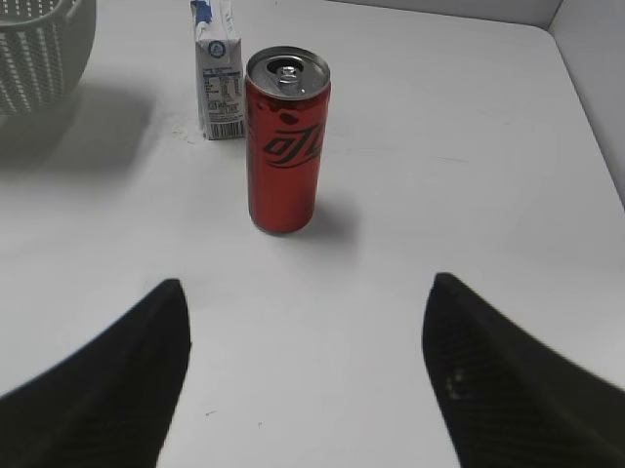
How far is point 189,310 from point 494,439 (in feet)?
0.916

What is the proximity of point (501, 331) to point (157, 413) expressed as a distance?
0.070m

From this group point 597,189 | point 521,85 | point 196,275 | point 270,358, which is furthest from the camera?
point 521,85

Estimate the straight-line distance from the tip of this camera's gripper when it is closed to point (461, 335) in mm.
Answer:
39

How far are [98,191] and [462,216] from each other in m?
0.308

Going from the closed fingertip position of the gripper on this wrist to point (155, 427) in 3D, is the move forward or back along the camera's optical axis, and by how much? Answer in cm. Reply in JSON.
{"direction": "back", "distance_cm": 2.4}

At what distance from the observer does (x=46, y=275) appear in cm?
34.9

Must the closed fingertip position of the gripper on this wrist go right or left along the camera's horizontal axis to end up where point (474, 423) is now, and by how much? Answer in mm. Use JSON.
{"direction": "right", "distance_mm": 32}

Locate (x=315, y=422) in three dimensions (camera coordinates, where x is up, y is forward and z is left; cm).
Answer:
(-12.5, 29.1, -0.1)

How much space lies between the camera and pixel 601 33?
1.748 feet

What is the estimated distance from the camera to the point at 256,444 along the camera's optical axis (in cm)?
28.2

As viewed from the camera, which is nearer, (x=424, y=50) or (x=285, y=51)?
(x=285, y=51)

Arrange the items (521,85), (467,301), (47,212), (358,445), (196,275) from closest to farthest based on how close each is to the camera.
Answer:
(467,301), (358,445), (196,275), (47,212), (521,85)

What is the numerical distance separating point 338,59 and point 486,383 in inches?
20.45

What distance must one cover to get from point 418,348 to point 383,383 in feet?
0.119

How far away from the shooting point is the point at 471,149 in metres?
0.466

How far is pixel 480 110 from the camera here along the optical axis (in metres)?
0.510

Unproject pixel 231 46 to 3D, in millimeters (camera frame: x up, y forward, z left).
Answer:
(136, 386, 66)

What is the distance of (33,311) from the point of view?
329 mm

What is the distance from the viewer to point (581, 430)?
6.1 cm

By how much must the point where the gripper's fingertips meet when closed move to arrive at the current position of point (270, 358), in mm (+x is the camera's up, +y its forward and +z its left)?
(-68, 195, 28)

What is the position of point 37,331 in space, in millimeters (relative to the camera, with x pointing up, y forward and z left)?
(-77, 320, 183)

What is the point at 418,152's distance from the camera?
460 millimetres

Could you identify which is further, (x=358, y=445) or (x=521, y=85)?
(x=521, y=85)

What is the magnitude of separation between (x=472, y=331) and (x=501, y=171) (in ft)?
1.273

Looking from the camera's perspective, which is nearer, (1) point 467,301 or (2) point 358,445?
(1) point 467,301

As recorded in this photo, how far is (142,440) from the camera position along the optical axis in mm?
89
